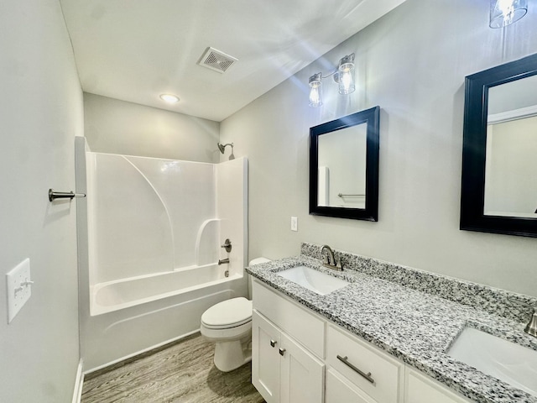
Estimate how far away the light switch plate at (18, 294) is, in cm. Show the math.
Opposite edges: (28, 258), (8, 323)
Real span: about 19.5 cm
Span in the image = sqrt((28 - 8)^2 + (323 - 258)^2) = 68 px
Focal length: about 220 px
Distance from the camera = focal length * real span / span in the image = 220 * 19.5 / 68 = 63.1 cm
